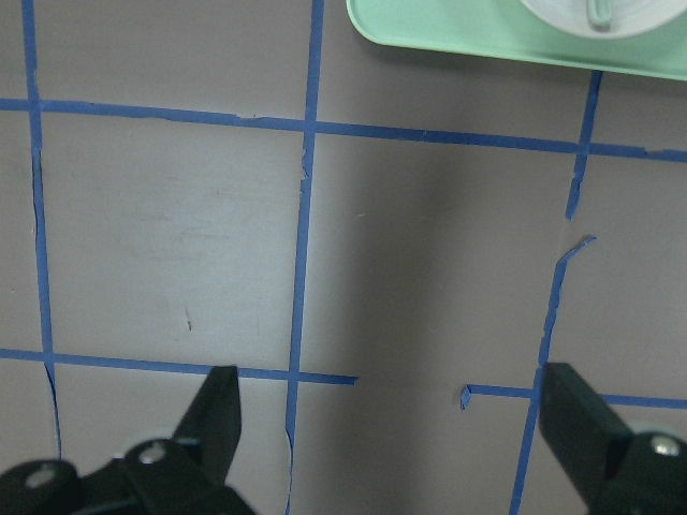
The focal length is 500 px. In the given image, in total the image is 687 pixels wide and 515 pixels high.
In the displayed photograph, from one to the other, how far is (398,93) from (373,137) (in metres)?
0.04

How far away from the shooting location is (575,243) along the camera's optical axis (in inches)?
18.12

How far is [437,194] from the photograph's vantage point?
45.0 centimetres

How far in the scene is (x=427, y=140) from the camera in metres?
0.44

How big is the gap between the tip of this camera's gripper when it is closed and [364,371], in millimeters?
341

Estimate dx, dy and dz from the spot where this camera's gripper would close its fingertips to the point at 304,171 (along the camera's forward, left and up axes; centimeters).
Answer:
(28.6, 5.4, 11.4)

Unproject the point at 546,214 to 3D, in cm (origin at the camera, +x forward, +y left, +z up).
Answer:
(45.4, -17.6, 3.8)

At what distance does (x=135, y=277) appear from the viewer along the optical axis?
46.9 centimetres

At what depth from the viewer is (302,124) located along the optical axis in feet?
1.43

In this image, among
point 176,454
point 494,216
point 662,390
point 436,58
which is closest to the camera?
point 176,454

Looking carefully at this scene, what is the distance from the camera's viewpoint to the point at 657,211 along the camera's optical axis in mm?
453

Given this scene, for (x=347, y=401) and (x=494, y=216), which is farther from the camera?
(x=347, y=401)

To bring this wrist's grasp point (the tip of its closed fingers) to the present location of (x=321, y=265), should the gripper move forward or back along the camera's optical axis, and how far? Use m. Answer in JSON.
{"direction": "forward", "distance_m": 0.307}

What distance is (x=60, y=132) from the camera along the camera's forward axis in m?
0.44

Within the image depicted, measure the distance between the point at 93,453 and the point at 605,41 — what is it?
620 millimetres

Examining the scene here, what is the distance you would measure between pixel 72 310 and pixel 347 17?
1.206 ft

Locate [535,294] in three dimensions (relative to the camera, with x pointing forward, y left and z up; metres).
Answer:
(0.472, -0.172, -0.037)

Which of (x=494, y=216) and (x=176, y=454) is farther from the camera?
(x=494, y=216)

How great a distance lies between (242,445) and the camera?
0.51 m

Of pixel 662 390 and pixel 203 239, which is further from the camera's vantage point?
pixel 662 390

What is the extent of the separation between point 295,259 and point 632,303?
1.051 ft

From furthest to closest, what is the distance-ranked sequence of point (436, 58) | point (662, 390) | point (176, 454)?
1. point (662, 390)
2. point (436, 58)
3. point (176, 454)

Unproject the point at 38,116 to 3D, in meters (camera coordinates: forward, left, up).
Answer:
(0.435, 0.273, 0.121)

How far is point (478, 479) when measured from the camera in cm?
52.1

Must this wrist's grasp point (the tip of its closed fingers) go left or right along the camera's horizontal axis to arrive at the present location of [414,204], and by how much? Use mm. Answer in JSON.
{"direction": "right", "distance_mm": 45}

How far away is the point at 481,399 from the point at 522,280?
0.418 ft

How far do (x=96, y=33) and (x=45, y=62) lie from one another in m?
0.05
